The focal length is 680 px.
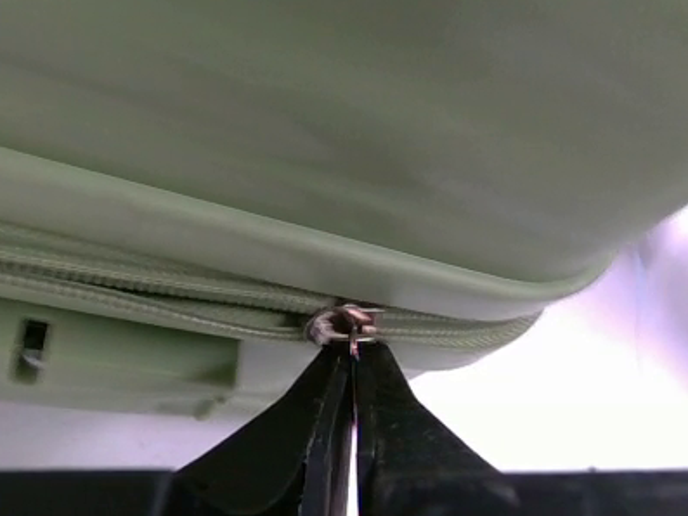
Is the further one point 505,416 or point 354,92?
point 505,416

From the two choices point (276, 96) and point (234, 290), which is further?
point (234, 290)

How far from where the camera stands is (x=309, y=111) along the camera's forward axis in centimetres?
8.6

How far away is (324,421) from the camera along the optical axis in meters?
0.100

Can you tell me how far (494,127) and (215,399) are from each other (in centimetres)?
9.2

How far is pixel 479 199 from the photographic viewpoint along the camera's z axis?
0.102m

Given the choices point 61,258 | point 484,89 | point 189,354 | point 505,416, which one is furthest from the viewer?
point 505,416

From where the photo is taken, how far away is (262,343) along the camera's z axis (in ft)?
0.470

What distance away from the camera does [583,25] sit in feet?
0.241

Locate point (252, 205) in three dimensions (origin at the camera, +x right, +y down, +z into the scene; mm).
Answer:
(-14, -8, 104)

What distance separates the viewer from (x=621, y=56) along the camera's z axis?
3.04 inches

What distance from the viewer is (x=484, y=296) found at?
0.123 metres

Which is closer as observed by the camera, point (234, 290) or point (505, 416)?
point (234, 290)

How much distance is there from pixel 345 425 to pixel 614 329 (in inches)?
10.30

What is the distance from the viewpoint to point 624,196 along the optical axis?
0.102m

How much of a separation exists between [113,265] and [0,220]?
18mm

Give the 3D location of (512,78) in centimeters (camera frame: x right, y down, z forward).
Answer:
(2.0, -2.2, 8.1)

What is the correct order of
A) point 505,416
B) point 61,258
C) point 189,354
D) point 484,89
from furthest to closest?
point 505,416, point 189,354, point 61,258, point 484,89

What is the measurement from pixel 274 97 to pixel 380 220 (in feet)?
0.099

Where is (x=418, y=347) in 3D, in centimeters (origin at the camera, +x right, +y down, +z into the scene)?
(1.6, 1.8, 14.0)

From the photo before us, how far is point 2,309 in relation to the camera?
12.9cm

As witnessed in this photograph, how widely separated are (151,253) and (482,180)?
2.11 inches

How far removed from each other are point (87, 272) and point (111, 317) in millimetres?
26
